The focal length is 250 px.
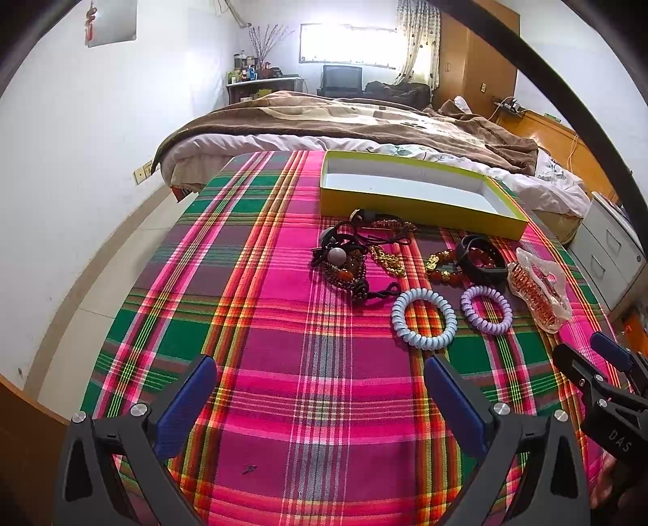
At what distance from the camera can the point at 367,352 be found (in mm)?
158

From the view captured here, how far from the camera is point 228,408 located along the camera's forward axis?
0.418ft

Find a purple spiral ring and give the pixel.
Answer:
[486, 310]

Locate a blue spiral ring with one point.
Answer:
(423,319)

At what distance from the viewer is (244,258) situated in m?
0.219

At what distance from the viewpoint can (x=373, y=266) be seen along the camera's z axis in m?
0.217

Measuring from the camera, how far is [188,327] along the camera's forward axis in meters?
0.165

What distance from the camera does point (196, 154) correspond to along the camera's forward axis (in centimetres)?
65.1

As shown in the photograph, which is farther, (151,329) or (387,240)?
(387,240)

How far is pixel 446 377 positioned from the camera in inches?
3.37

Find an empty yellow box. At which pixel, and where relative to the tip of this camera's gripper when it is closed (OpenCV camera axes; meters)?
(409, 204), offset (0.095, -0.118, 0.116)

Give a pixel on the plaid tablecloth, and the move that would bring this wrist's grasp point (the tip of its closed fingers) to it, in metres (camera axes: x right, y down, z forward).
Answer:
[284, 324], offset (-0.026, -0.006, 0.041)

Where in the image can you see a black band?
(480, 259)

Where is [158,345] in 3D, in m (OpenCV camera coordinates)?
(-0.121, 0.046, 0.152)

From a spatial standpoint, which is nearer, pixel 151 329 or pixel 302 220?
pixel 151 329

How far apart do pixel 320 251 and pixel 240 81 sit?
2.769 metres

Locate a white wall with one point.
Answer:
(61, 182)

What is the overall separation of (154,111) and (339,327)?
1.808 m

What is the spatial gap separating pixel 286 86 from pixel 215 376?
2.795 metres

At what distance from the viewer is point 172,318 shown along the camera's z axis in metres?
0.170

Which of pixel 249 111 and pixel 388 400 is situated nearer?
pixel 388 400

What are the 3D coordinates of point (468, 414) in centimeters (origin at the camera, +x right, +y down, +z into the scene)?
(5.0, 4.5, 6.6)

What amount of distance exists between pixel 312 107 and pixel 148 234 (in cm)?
106.6
